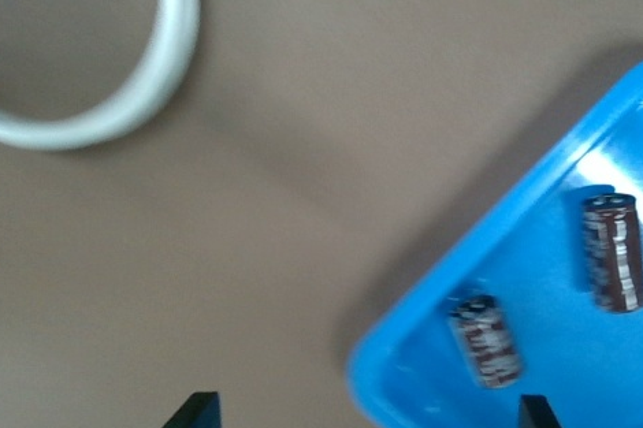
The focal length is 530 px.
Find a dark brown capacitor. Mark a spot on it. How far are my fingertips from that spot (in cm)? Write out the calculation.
Where the fingertips would meet: at (369, 425), depth ≈ 16.4 cm
Dark brown capacitor: at (612, 233), depth ≈ 27.6 cm
Forward = object depth − fingertip depth = 27.6 − 16.4 = 11.2 cm
Right of the fingertips ≈ 12.0 cm
Down from the fingertips ≈ -5.8 cm
Distance = √(forward² + right² + down²) = √(11.2² + 12.0² + (-5.8)²) = 17.4 cm
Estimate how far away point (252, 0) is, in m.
0.277
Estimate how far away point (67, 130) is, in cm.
27.2
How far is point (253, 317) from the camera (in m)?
0.325
